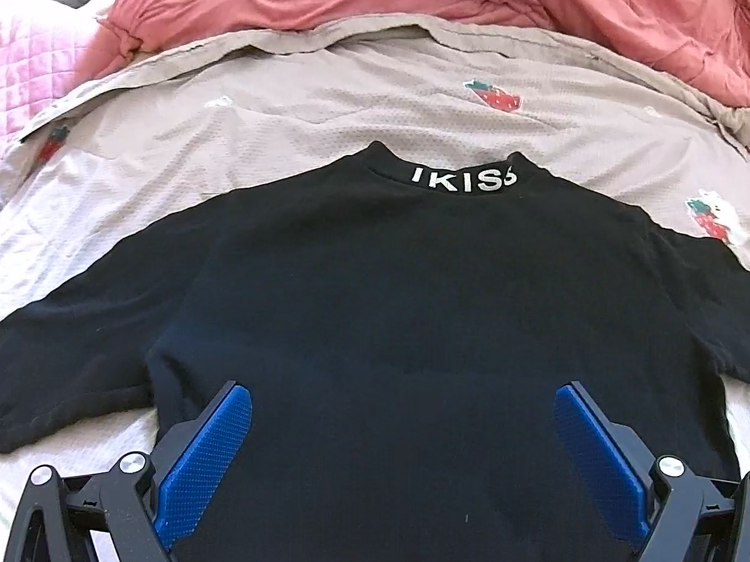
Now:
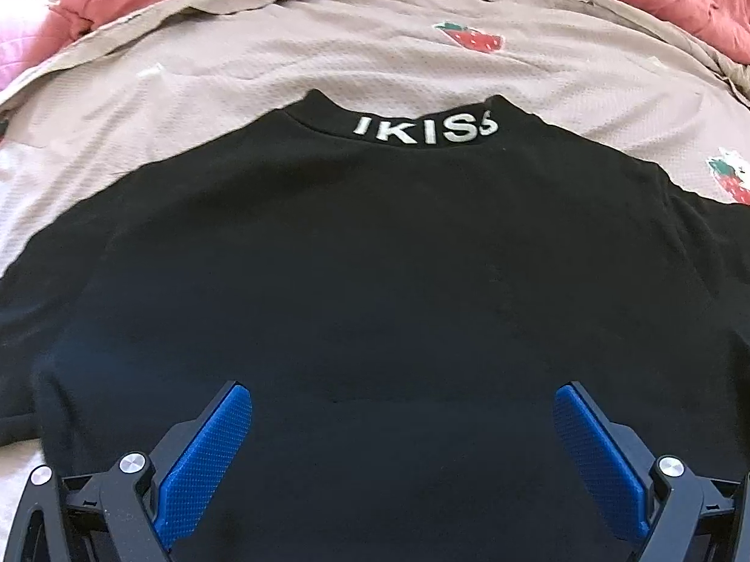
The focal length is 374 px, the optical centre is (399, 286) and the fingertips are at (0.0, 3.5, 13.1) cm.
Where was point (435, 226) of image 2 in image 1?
[472, 254]
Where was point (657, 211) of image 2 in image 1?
[638, 244]
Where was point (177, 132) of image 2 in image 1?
[258, 163]
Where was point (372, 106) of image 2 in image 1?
[420, 156]
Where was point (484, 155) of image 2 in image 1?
[506, 201]
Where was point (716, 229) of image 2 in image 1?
[686, 258]
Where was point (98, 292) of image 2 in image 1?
[206, 290]
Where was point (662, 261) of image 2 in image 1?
[637, 284]
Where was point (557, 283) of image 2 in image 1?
[556, 299]
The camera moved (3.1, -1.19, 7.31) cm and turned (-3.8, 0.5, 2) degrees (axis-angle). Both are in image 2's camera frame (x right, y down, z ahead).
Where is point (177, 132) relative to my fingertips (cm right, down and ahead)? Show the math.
Same point in image 1: (258, 163)
Lens distortion: too large to triangulate
Estimated depth ≈ 22.2 cm
Right of the camera ≈ -16.3 cm
Down from the camera ≈ -11.3 cm
From the fingertips = (right, down, depth) - fingertips = (-16.3, -11.3, 22.2) - (0.0, 3.5, 13.1) = (-16.3, -14.8, 9.1) cm
Between the fingers? no
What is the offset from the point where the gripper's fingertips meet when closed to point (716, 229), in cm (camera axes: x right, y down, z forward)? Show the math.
Same point in image 1: (686, 258)
Lens distortion: too large to triangulate
Estimated depth ≈ 19.5 cm
Right of the camera ≈ 23.0 cm
Down from the camera ≈ -4.1 cm
From the fingertips = (right, down, depth) - fingertips = (23.0, -4.1, 19.5) - (0.0, 3.5, 13.1) = (23.0, -7.6, 6.4) cm
Between the fingers? no
